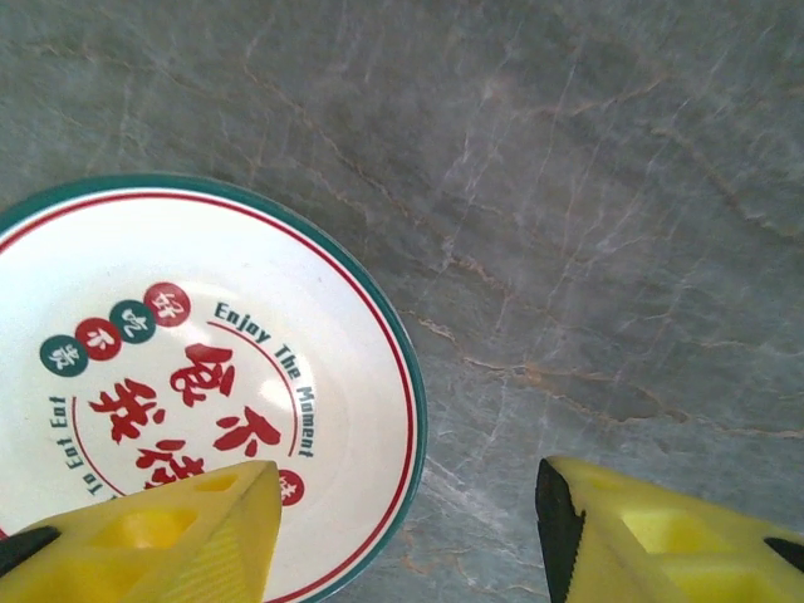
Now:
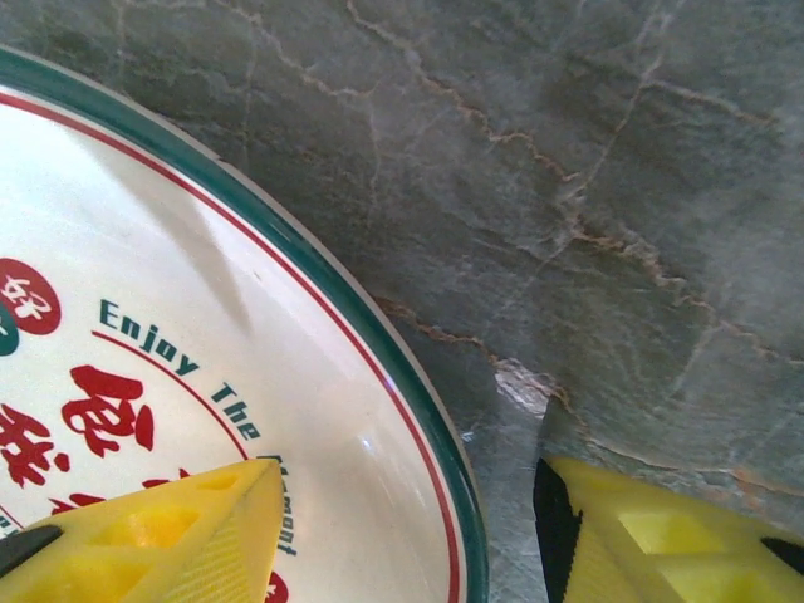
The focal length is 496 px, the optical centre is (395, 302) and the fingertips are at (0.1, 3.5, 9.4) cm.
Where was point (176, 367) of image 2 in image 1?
[256, 338]
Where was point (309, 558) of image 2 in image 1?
[322, 458]
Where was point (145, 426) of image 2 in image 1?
[227, 379]
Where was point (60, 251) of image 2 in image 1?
[201, 276]
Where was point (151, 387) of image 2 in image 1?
[237, 352]
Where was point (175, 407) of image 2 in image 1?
[250, 364]
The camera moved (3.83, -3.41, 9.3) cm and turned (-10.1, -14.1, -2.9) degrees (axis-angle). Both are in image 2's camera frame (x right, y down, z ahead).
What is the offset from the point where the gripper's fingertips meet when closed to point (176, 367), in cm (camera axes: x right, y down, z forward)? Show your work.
Same point in image 1: (256, 338)
Lens distortion: small
Without the rotation = (256, 338) rotated by (10.1, 14.1, 2.9) degrees = (382, 246)
Disparity in x = 382 - 176 = 206 px
Pixels from centre = 382 - 395 = -13 px
Depth = (focal length × move right - pixels from centre × move ahead) / disparity = (496 × 3.83 - (-13) × 9.3) / 206 = (1899.68 - (-120.9)) / 206 = 2020.58 / 206 = 9.8 cm
Right of the camera = (x - centre x) × depth / focal length = (176 - 395) × 9.8 / 496 = -4.3 cm
Down from the camera = (y - centre y) × depth / focal length = (367 - 302) × 9.8 / 496 = 1.3 cm
Offset = (right, down, depth) - fingertips = (-4.3, 1.3, 9.8) - (0.1, 3.5, 9.4) = (-4.4, -2.2, 0.4) cm
Between the fingers? no
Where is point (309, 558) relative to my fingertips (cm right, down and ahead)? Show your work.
Same point in image 1: (322, 458)
Lens distortion: small
Without the rotation = (322, 458) rotated by (10.1, 14.1, 2.9) degrees = (440, 364)
Disparity in y = 364 - 558 = -194 px
Pixels from centre = 364 - 302 = 62 px
Depth = (focal length × move down - pixels from centre × move ahead) / disparity = (496 × (-3.41) - 62 × 9.3) / (-194) = (-1691.36 - 576.6) / (-194) = -2267.96 / (-194) = 11.7 cm
Right of the camera = (x - centre x) × depth / focal length = (309 - 395) × 11.7 / 496 = -2.0 cm
Down from the camera = (y - centre y) × depth / focal length = (558 - 302) × 11.7 / 496 = 6.0 cm
Offset = (right, down, depth) - fingertips = (-2.0, 6.0, 11.7) - (0.1, 3.5, 9.4) = (-2.1, 2.5, 2.3) cm
Between the fingers? no
